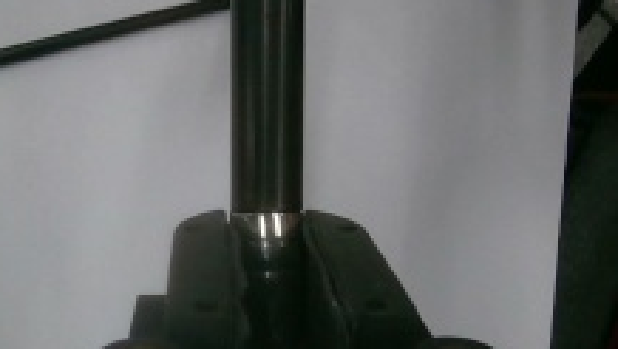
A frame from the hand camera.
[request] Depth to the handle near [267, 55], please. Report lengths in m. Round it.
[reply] 0.08
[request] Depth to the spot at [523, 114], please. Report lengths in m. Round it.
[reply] 0.27
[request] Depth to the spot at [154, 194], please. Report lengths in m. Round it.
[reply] 0.21
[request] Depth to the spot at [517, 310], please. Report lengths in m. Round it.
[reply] 0.23
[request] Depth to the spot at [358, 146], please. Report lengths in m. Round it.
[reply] 0.24
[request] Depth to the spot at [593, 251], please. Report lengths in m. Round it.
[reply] 0.32
